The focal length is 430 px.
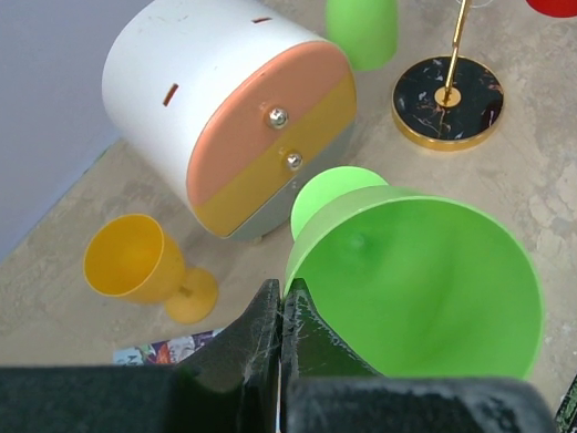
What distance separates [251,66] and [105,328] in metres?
0.402

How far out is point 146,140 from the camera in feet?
1.422

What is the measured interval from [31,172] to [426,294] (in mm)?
634

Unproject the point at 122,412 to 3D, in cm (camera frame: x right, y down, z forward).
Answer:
(-1.2, 1.4, 3.2)

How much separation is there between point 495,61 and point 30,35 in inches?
25.28

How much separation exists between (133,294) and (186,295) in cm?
15.6

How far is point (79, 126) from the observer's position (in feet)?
2.177

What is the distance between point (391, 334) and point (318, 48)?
0.974ft

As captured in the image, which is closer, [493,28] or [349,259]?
[349,259]

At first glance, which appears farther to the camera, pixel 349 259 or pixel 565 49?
pixel 565 49

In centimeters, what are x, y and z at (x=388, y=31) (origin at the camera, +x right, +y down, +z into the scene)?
(10.8, -20.0, 45.9)

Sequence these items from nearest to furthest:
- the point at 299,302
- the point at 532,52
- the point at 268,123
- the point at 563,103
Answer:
the point at 299,302 → the point at 268,123 → the point at 563,103 → the point at 532,52

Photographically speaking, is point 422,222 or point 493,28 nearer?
point 422,222

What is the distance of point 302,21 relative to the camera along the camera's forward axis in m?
0.740

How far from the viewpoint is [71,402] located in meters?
0.032

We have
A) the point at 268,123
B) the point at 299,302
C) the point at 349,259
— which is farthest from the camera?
the point at 268,123

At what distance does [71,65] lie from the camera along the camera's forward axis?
0.610 meters

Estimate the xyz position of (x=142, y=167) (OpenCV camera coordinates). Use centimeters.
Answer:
(-22.5, -7.5, 67.6)

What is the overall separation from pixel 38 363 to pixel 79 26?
0.454m

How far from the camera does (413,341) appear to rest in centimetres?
18.6

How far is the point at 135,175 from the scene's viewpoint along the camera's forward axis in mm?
672

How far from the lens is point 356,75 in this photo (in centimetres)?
67.0

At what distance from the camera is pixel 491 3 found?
0.679 m
